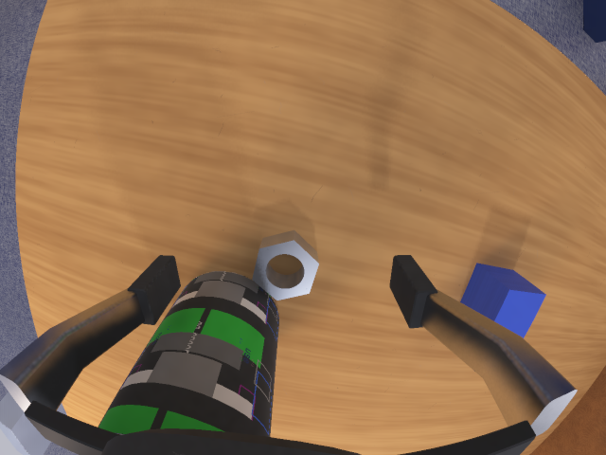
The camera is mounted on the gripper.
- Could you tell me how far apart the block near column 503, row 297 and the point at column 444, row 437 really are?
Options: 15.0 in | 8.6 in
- 8.6 in
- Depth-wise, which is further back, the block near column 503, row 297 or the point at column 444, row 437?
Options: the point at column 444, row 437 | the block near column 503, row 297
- the point at column 444, row 437
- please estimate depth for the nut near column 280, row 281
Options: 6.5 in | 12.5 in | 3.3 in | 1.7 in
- 6.5 in
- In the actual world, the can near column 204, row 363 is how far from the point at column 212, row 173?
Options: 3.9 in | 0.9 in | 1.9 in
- 3.9 in
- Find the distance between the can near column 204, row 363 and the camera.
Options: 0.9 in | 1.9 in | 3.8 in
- 3.8 in
